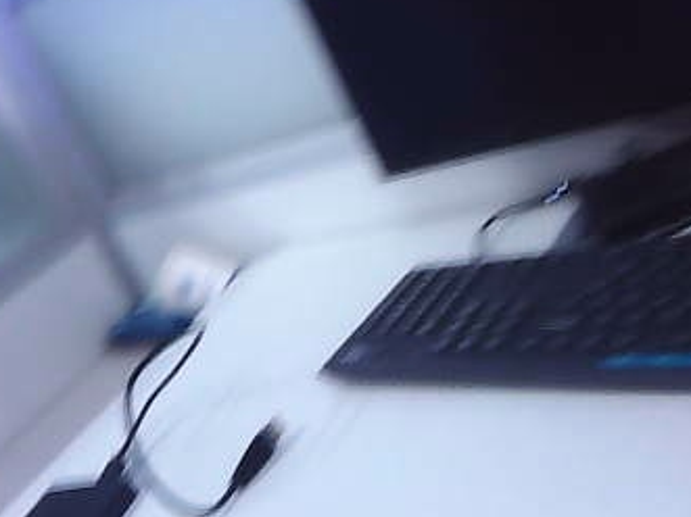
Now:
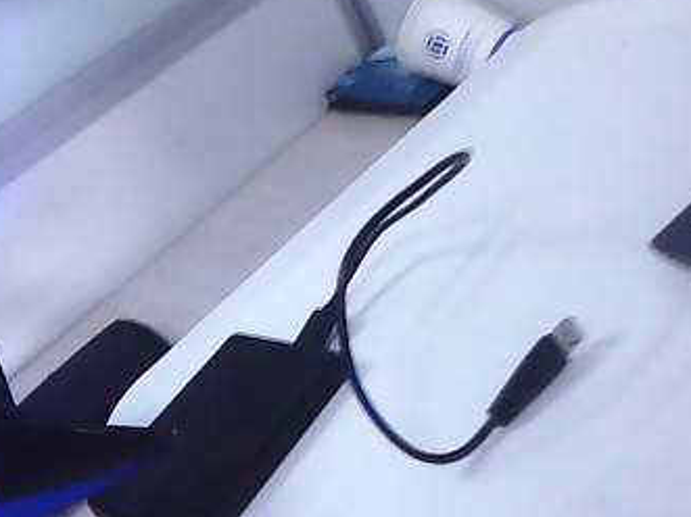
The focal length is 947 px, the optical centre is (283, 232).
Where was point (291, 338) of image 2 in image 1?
[93, 482]
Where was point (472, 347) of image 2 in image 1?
[217, 457]
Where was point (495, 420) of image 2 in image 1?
[235, 483]
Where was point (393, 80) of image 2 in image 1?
[155, 322]
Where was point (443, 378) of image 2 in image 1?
[200, 478]
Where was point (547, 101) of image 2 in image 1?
[261, 311]
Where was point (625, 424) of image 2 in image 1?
[306, 470]
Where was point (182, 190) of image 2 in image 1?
out of view
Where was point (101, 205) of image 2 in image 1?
out of view
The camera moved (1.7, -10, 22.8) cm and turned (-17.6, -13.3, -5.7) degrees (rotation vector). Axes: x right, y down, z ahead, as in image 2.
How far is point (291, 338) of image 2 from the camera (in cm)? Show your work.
In image 1: (93, 482)
Lens distortion: small
Corrected for the turn = (93, 482) rotated by (17.6, 13.3, 5.7) degrees = (311, 174)
Disparity in y = 174 - 338 = -164 px
Pixels from centre = 174 - 232 = -58 px
Depth = (focal length * move down - pixels from centre * move ahead) / disparity = (947 * (-10) - (-58) * 22.8) / (-164) = (-9470 - (-1322.4)) / (-164) = -8147.6 / (-164) = 49.7 cm
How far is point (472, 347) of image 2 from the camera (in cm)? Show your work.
In image 1: (217, 457)
Lens distortion: small
Corrected for the turn = (217, 457) rotated by (17.6, 13.3, 5.7) degrees = (431, 165)
Disparity in y = 165 - 347 = -182 px
Pixels from centre = 165 - 232 = -67 px
Depth = (focal length * move down - pixels from centre * move ahead) / disparity = (947 * (-10) - (-67) * 22.8) / (-182) = (-9470 - (-1527.6)) / (-182) = -7942.4 / (-182) = 43.6 cm
